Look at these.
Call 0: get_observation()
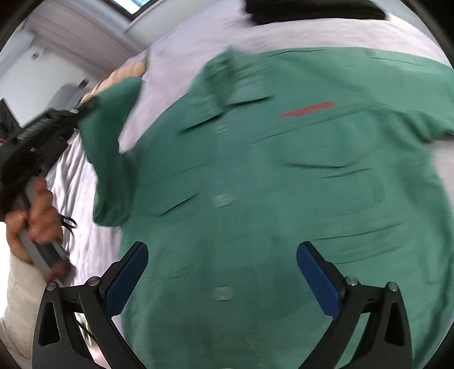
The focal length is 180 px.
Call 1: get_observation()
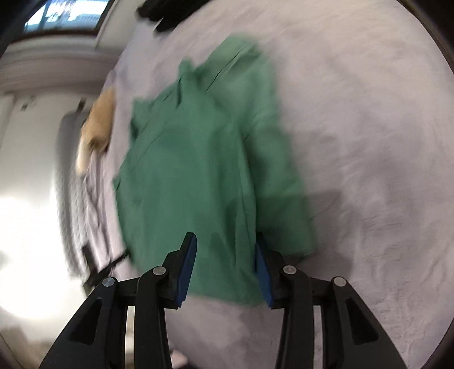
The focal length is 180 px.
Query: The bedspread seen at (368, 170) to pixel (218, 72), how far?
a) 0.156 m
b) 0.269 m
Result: a
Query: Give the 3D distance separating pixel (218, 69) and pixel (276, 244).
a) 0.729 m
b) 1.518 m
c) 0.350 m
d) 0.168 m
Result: d
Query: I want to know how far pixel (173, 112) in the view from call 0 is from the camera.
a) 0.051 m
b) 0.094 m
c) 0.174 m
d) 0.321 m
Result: d
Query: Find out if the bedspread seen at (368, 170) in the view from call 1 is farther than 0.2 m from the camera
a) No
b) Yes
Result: a
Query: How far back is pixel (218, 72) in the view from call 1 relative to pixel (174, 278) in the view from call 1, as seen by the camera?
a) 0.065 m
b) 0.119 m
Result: a
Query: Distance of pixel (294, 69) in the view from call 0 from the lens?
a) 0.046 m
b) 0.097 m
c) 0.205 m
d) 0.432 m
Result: c
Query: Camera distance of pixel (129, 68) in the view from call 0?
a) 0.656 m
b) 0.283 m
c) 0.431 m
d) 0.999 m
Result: a
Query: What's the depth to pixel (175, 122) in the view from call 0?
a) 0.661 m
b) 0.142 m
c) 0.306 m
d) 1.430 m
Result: c
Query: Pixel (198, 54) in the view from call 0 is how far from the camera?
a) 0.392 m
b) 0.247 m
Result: a
